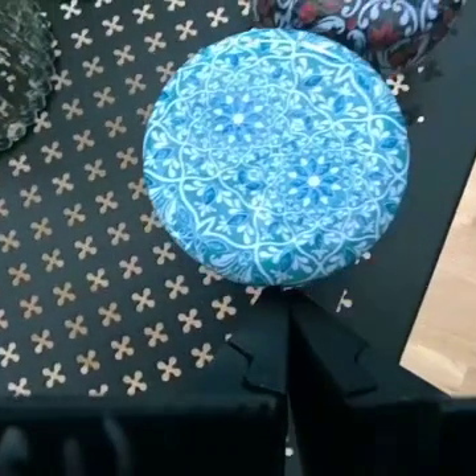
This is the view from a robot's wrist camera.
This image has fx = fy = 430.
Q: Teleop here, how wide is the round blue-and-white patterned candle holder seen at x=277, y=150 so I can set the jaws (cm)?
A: It's about 6.0 cm across.
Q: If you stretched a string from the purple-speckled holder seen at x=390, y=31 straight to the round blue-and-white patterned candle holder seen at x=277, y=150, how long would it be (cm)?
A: I'd say 4.0 cm.
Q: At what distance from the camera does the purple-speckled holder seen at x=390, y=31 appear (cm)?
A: 10.2 cm, roughly.
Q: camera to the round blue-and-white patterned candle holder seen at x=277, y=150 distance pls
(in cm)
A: Its depth is about 9.7 cm.
